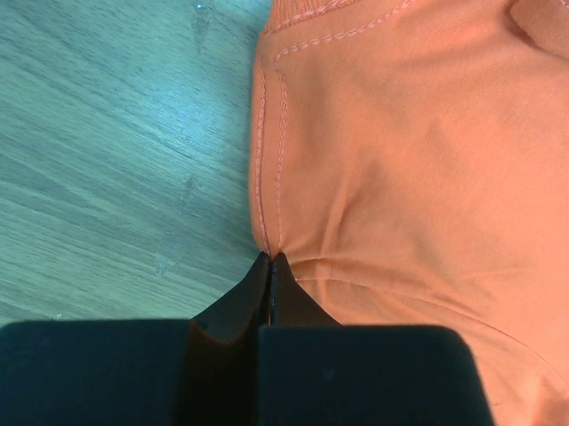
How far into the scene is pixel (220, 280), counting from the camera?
Estimated at 0.160 metres.
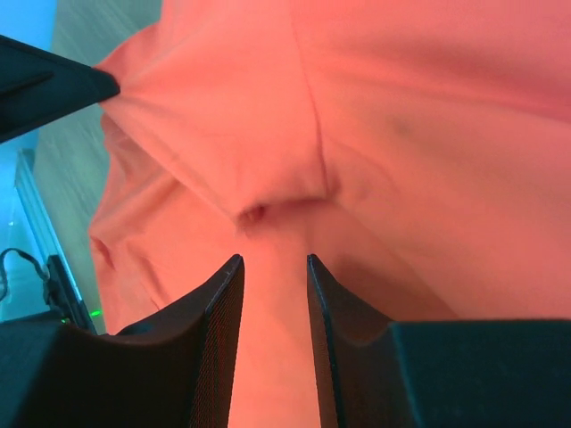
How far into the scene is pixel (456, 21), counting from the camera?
Estimated at 0.118 metres.
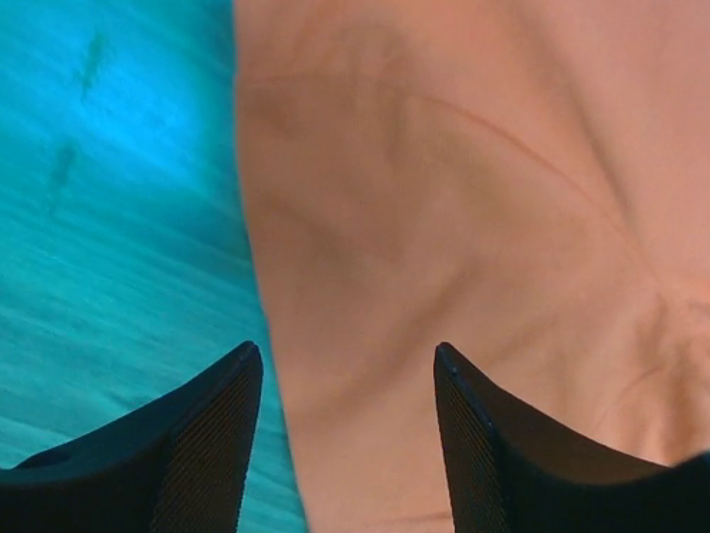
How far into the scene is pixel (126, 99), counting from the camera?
Estimated at 0.149 metres.
